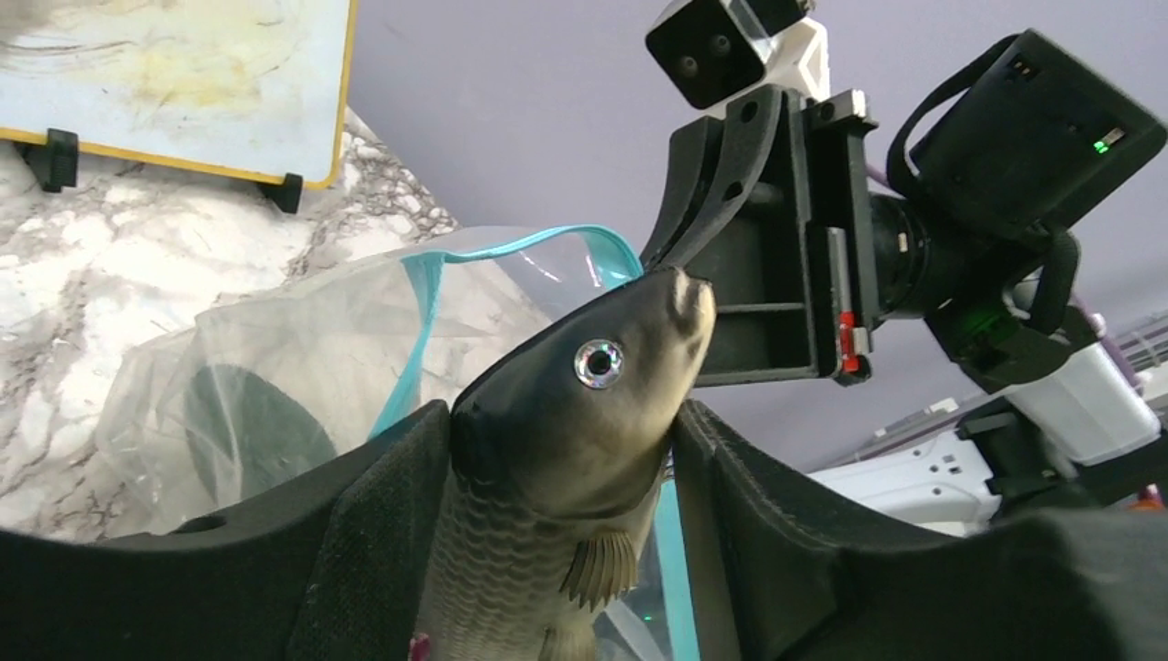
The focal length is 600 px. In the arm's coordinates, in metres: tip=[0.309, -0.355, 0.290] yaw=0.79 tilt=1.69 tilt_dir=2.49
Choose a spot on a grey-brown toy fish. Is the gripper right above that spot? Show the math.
Grey-brown toy fish: pixel (579, 455)
Where the gripper would land: below the image
Error right in the image ≈ -0.006 m
Error up in the image ≈ -0.024 m (as if seen from straight overhead; perspective puts the point's pixel above the landing spot)
Image right, in the arm's axes = (cos(yaw), sin(yaw)) = (cos(0.79), sin(0.79)) = (0.704, 0.710)
Image up, in the arm's axes = (-sin(yaw), cos(yaw)) = (-0.710, 0.704)
Move = error right · image right + error up · image up = -0.006 · (0.704, 0.710) + (-0.024) · (-0.710, 0.704) = (0.013, -0.021) m
Goal = tip + move = (0.309, -0.355) + (0.013, -0.021) = (0.322, -0.376) m
Distance to move = √(0.013² + (-0.021)²) = 0.025 m
Lined up (within 0.02 m)? 0.025 ≥ 0.02, so no
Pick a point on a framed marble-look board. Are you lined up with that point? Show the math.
Framed marble-look board: pixel (165, 83)
Where the gripper would land: below the image
Error right in the image ≈ -0.171 m
Error up in the image ≈ 0.298 m
Image right, in the arm's axes = (cos(yaw), sin(yaw)) = (cos(0.79), sin(0.79)) = (0.704, 0.710)
Image up, in the arm's axes = (-sin(yaw), cos(yaw)) = (-0.710, 0.704)
Move = error right · image right + error up · image up = -0.171 · (0.704, 0.710) + 0.298 · (-0.710, 0.704) = (-0.332, 0.088) m
Goal = tip + move = (0.309, -0.355) + (-0.332, 0.088) = (-0.023, -0.267) m
Distance to move = √((-0.332)² + 0.088²) = 0.343 m
Lined up (within 0.02 m)? 0.343 ≥ 0.02, so no
